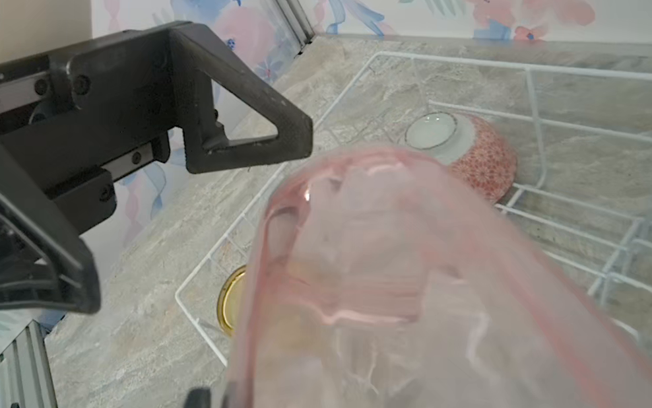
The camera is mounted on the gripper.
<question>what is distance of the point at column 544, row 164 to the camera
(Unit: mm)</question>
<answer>475 millimetres</answer>
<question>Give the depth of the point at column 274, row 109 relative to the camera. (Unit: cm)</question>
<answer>16.5 centimetres</answer>
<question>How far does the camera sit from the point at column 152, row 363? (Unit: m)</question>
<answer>0.535 metres</answer>
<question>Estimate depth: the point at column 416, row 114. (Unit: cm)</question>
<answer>59.5 centimetres</answer>
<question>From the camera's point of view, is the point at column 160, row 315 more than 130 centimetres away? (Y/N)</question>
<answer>N</answer>
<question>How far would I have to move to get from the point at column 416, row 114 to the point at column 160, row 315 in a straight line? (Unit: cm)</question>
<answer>41.6 centimetres</answer>
